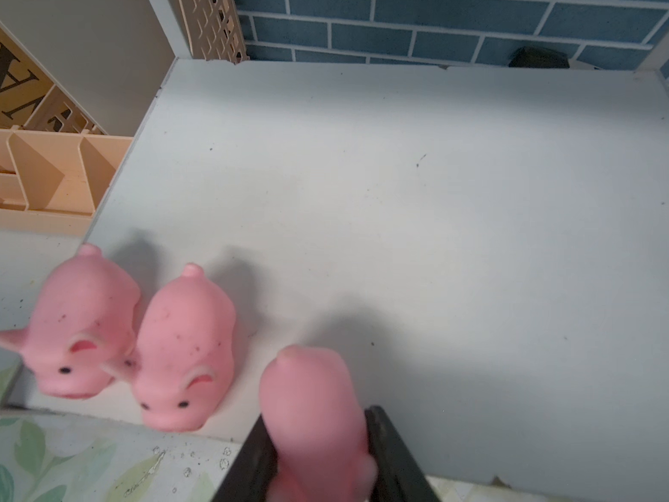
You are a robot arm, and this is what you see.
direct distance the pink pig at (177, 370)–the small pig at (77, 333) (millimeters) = 36
